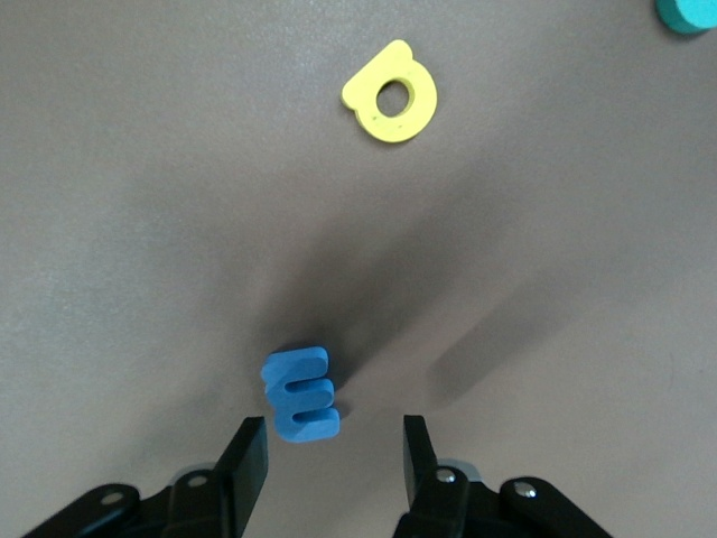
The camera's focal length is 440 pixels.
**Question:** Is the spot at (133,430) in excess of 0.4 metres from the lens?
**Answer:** nope

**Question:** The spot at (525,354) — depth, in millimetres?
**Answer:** 170

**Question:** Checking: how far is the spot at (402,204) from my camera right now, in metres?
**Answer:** 0.146

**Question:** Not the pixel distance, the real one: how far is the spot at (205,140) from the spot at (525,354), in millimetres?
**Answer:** 139

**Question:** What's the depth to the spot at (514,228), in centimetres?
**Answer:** 15.2

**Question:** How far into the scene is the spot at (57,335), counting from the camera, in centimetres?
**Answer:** 15.0

